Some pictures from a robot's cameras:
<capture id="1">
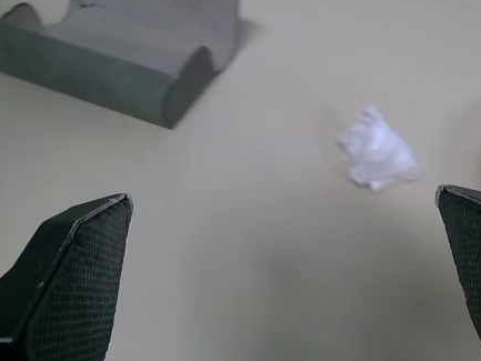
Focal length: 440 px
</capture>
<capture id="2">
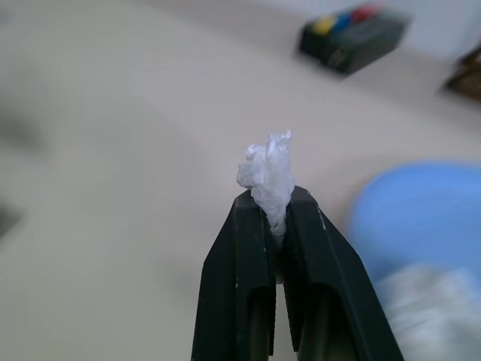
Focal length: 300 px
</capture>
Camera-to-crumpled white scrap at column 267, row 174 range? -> I'd say 0.077 m.
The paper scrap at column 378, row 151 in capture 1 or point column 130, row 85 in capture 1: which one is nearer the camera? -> The closer one is the paper scrap at column 378, row 151 in capture 1.
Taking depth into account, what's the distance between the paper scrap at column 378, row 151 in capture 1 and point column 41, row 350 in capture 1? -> roughly 0.188 m
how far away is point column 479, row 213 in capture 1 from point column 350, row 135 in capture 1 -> 0.152 m
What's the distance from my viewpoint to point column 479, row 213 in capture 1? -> Approximately 0.083 m.
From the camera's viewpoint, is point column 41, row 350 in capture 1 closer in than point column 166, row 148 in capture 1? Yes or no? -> Yes.
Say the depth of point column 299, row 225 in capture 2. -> 0.068 m, roughly.
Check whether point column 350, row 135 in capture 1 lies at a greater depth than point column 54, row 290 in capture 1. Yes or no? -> Yes.
